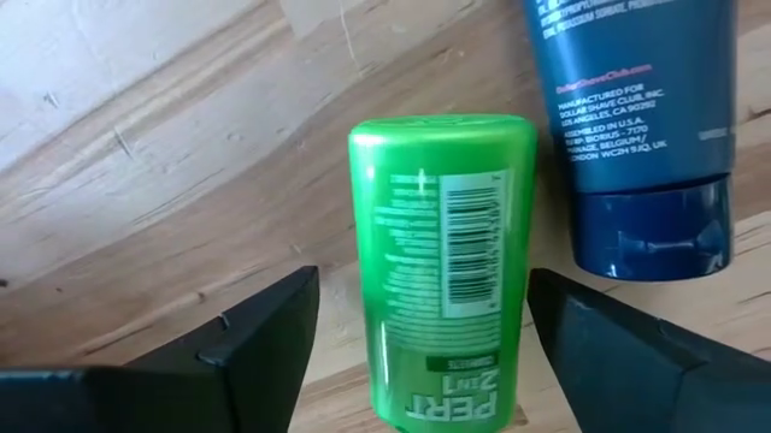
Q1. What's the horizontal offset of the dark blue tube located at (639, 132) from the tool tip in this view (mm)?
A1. right by 34 millimetres

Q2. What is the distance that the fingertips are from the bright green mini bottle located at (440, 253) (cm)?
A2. 3.8 centimetres

